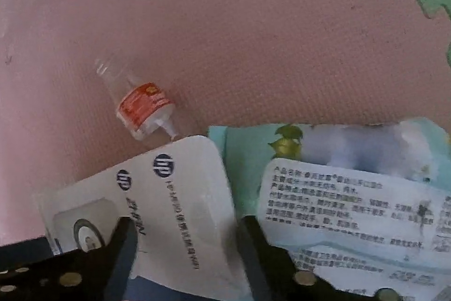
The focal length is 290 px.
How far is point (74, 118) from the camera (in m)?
0.216
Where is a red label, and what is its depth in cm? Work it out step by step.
Pixel: (139, 106)
Edges: (123, 119), (160, 90)
Size in pixels = √((160 - 123)² + (119 - 90)²) = 47 px
True size ≈ 2.9 cm
Depth = focal length · true size / size in pixels = 290 · 2.9 / 47 = 17.9 cm
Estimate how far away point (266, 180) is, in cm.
11.3
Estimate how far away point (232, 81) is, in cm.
16.7
